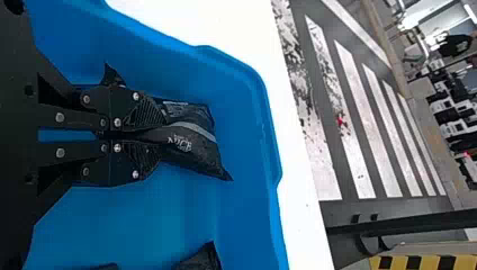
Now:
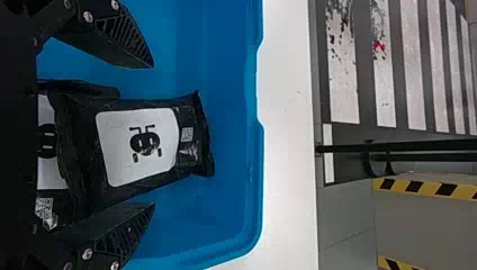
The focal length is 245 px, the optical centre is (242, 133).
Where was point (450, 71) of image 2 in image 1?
[405, 139]
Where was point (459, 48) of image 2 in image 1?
[405, 119]
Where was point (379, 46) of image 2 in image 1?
[343, 124]
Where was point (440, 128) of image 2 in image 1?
[414, 193]
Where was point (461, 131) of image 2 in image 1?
[432, 192]
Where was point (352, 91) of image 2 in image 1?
[329, 167]
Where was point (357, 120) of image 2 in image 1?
[339, 196]
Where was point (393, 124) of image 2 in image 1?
[372, 195]
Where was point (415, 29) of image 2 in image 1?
[368, 107]
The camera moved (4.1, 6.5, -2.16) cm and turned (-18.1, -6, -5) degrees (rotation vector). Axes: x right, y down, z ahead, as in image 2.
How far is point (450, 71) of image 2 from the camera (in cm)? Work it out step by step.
In image 1: (405, 139)
Lens distortion: small
With the camera's turn undone = (405, 139) rotated by (18.1, 6, 5) degrees = (454, 74)
Parallax in x = 454 - 450 = 4 px, too small to triangulate
Depth ~ 374.7 cm
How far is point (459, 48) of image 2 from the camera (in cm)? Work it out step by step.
In image 1: (405, 119)
Lens distortion: small
With the camera's turn undone = (405, 119) rotated by (18.1, 6, 5) degrees = (462, 51)
Parallax in x = 462 - 459 = 3 px, too small to triangulate
Depth ~ 417.2 cm
